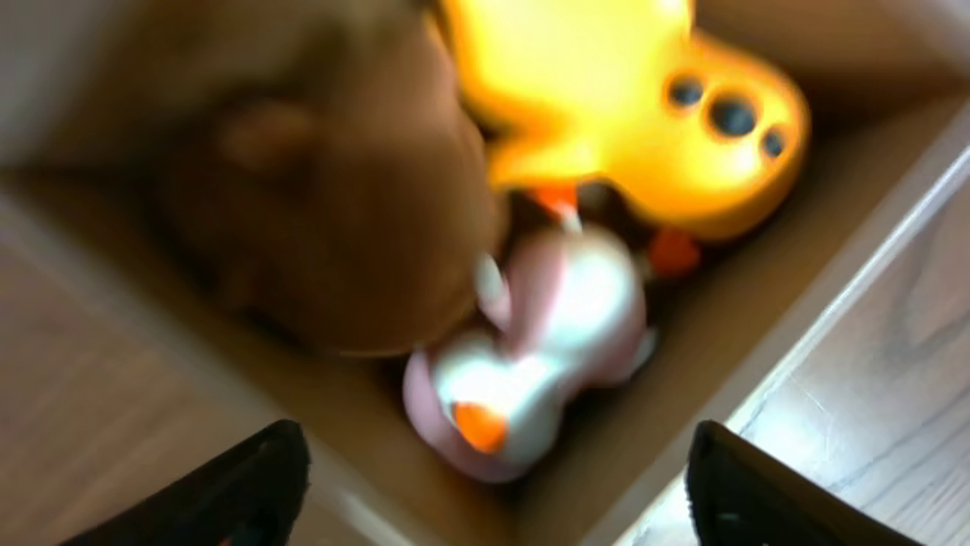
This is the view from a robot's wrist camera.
If a robot misplaced the brown plush onto the yellow toy's location, which direction in the image fixes it, right or left?
Answer:
left
Should I tell a person facing the camera to turn to their left from the brown plush to find the yellow toy?
Answer:
yes
